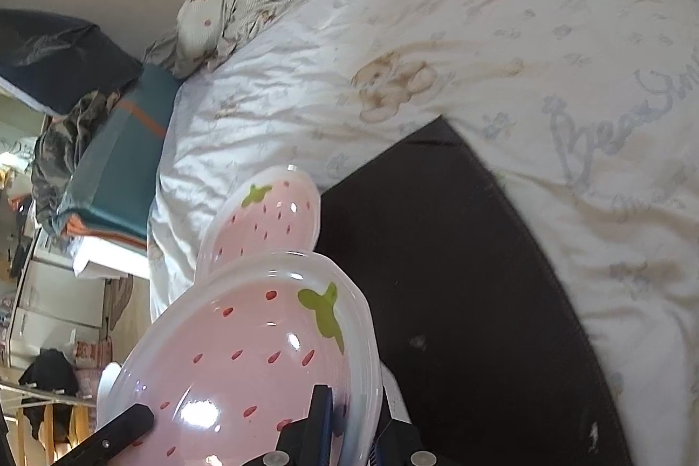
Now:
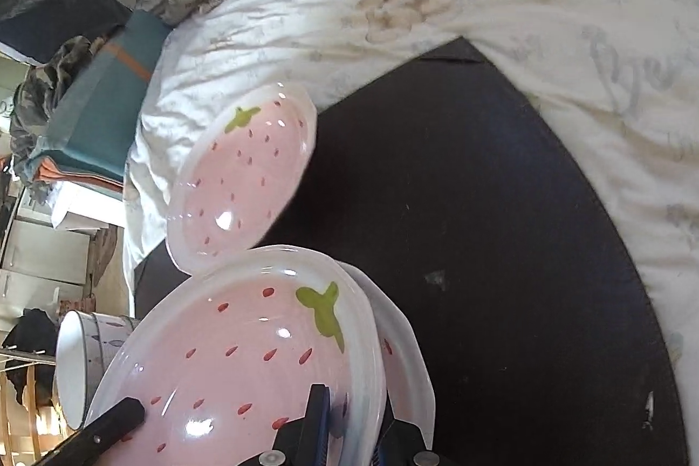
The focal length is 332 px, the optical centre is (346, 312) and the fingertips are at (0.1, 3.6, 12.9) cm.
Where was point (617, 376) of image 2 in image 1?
[565, 411]
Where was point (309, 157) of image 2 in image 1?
[316, 237]
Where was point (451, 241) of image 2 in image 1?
[430, 311]
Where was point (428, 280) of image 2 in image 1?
[412, 343]
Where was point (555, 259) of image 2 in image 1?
[512, 321]
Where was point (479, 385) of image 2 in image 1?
[452, 423]
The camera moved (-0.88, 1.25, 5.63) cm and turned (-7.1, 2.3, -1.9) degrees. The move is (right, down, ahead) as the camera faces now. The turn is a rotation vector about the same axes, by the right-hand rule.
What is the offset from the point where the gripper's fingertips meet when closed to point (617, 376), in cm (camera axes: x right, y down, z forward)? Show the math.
In image 1: (565, 411)
Lens distortion: too large to triangulate
Depth ≈ 12.3 cm
Right of the camera ≈ 13.6 cm
Down from the camera ≈ 3.2 cm
From the fingertips = (right, down, depth) − fingertips = (13.6, 3.2, 12.3) − (0.1, 3.6, 12.9) = (13.5, -0.4, -0.6) cm
Between the fingers? no
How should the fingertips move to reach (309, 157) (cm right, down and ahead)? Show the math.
In image 1: (316, 237)
Lens distortion: too large to triangulate
Depth ≈ 21.1 cm
Right of the camera ≈ -2.6 cm
Down from the camera ≈ -10.7 cm
From the fingertips = (right, down, depth) − fingertips = (-2.6, -10.7, 21.1) − (0.1, 3.6, 12.9) = (-2.7, -14.3, 8.2) cm
Between the fingers? no
